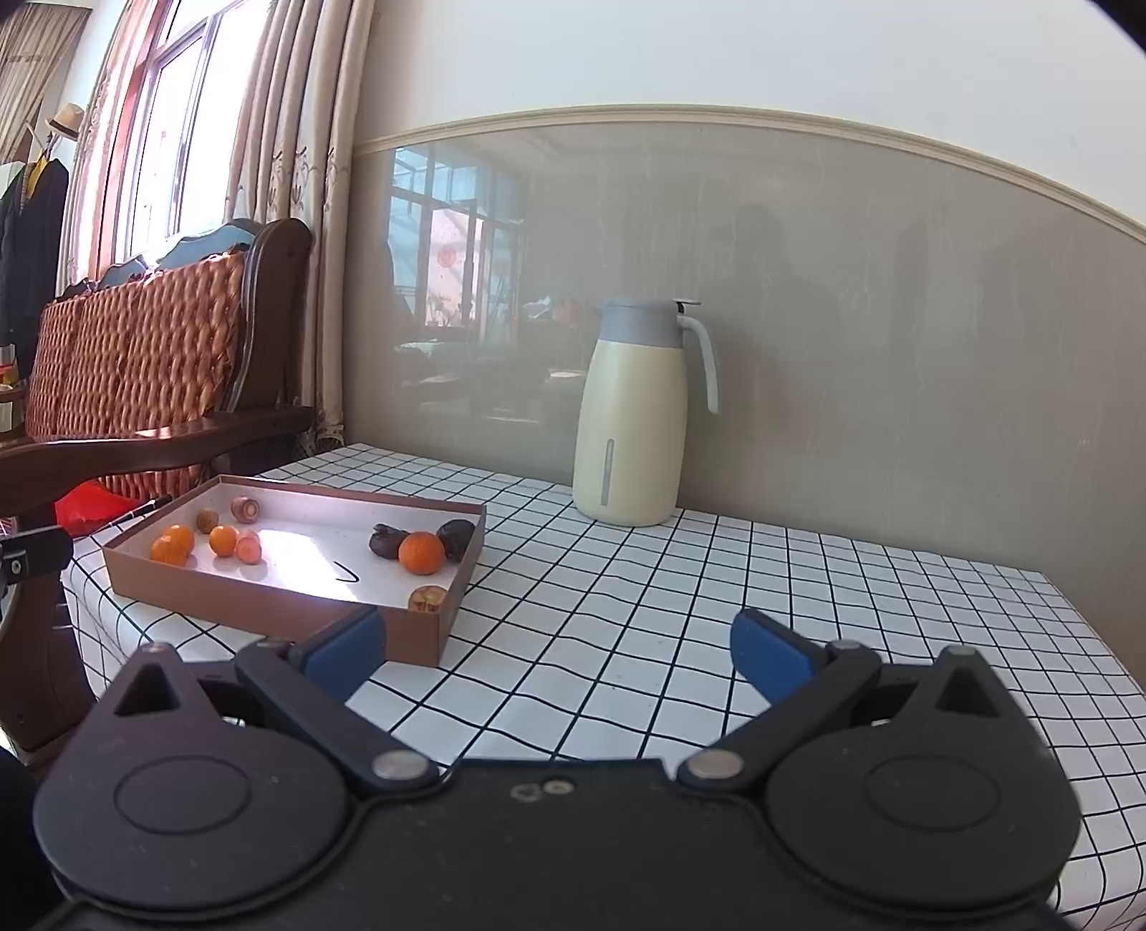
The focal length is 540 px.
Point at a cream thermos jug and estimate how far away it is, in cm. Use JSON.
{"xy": [634, 405], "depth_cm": 59.4}
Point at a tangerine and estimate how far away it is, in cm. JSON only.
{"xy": [420, 554], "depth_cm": 46.7}
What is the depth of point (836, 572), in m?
0.541
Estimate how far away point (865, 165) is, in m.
0.527
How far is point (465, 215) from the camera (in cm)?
75.4
